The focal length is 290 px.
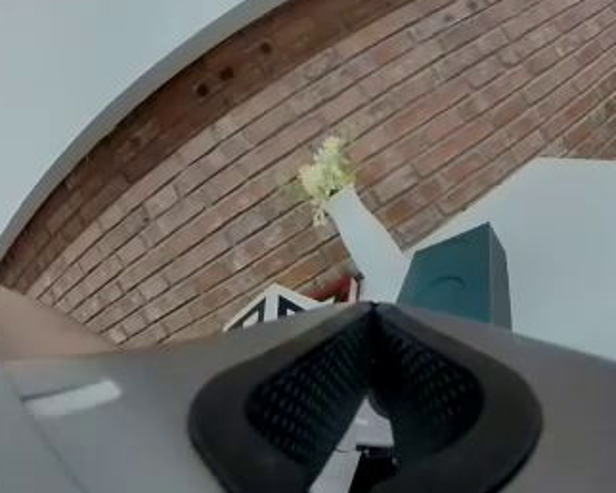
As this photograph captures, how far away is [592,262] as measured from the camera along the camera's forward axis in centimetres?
27.4

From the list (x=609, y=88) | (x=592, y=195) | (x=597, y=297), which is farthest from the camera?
(x=609, y=88)

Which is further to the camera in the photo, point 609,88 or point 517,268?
point 609,88

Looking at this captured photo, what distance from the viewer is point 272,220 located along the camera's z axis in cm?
73.7

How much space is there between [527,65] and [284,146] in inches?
26.91

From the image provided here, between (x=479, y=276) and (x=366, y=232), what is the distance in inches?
10.18

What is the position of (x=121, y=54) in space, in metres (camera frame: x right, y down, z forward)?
(-0.452, -0.394, 0.532)

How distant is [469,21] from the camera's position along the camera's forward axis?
0.496 m

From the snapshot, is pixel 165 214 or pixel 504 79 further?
pixel 165 214

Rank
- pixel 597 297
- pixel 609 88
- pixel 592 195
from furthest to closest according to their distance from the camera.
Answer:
pixel 609 88 → pixel 592 195 → pixel 597 297

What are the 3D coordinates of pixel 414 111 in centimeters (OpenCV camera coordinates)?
(24.8, -31.6, 60.0)

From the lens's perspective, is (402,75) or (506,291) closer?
(506,291)

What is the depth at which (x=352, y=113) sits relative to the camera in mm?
624

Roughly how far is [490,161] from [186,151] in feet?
2.580

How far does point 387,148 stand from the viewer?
0.639 m

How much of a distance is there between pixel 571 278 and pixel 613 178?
0.237 metres

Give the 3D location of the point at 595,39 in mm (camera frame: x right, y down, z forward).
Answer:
(836, -565, 425)

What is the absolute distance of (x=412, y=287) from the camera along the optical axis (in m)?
0.434

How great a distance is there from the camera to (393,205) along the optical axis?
26.83 inches

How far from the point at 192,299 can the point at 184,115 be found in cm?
49.5

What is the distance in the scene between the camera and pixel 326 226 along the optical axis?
2.369ft

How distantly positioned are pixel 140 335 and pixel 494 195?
1111 mm

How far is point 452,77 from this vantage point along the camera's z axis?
0.555 meters
